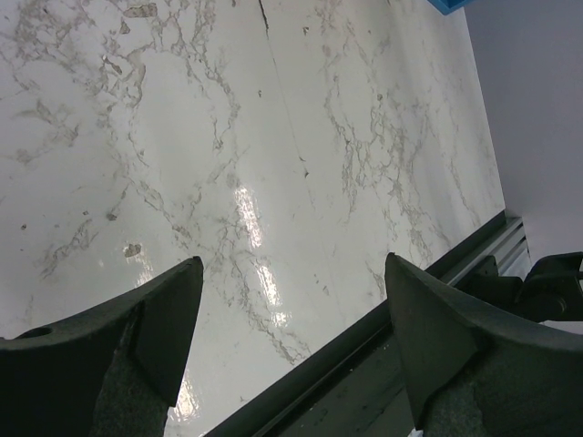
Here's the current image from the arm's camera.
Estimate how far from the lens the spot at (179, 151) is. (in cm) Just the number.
26

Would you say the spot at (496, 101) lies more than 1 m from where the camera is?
No.

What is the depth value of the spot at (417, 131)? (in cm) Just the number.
49

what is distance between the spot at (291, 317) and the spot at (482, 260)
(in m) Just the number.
0.41

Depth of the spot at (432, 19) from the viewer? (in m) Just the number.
0.56

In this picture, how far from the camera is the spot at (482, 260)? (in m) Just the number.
0.58

